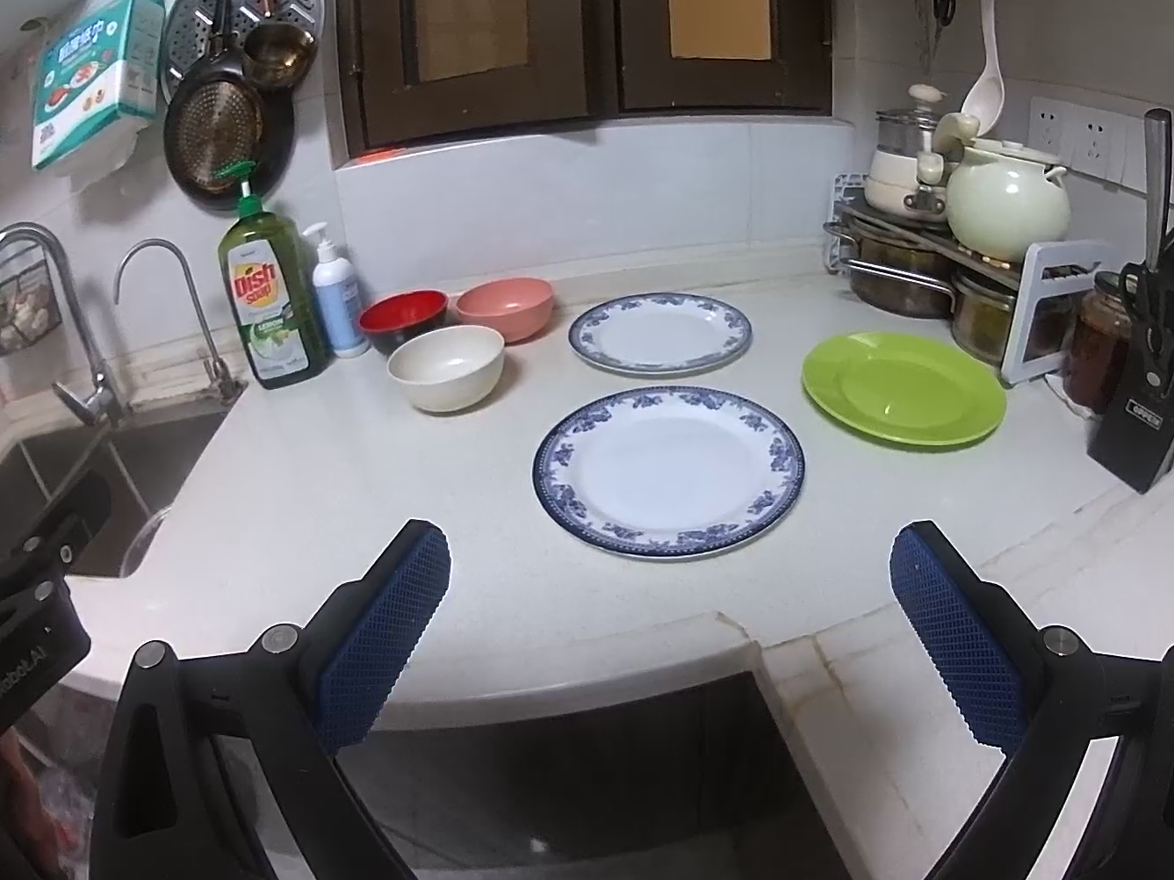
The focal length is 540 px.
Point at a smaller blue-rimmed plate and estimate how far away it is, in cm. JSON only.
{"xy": [659, 333], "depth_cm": 61.1}
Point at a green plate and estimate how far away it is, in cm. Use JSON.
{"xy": [904, 387], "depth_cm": 48.8}
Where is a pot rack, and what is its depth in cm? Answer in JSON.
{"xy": [1035, 294], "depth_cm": 42.1}
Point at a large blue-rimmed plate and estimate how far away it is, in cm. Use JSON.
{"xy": [669, 471], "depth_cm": 40.0}
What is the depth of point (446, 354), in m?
0.53
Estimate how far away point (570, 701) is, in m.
0.24
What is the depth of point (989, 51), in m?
0.46
